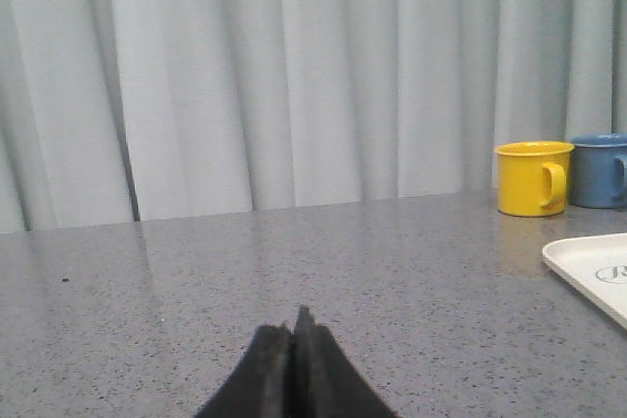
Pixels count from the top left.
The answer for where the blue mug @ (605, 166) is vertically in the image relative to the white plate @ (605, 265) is up.
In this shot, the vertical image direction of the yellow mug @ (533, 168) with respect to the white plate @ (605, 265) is up.
